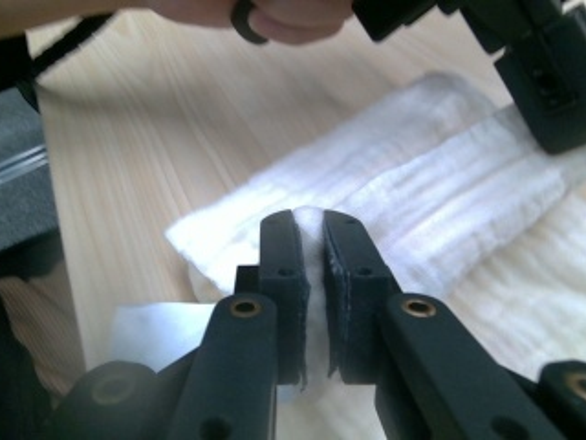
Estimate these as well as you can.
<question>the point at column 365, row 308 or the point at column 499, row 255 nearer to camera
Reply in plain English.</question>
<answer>Looks like the point at column 365, row 308.</answer>
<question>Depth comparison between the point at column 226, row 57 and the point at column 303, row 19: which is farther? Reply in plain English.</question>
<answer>My answer is the point at column 226, row 57.</answer>
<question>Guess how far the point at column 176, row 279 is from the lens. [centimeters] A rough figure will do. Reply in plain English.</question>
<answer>The point at column 176, row 279 sits about 17 cm away.</answer>
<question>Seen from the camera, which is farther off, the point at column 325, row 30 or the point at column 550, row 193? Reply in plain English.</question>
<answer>The point at column 325, row 30 is the more distant one.</answer>
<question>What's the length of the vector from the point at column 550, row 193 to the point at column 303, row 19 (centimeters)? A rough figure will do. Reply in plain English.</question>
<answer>Roughly 11 cm.</answer>
